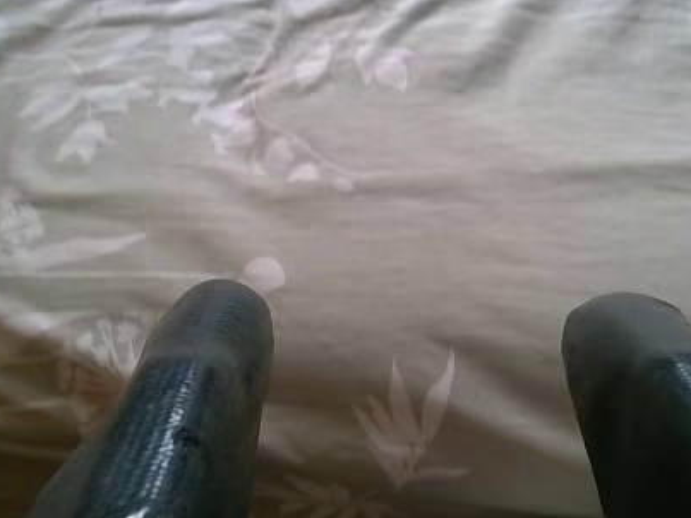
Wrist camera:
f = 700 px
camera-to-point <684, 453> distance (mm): 65
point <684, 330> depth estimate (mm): 80
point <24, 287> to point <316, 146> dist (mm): 165
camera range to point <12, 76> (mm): 426
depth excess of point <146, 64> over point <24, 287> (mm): 75
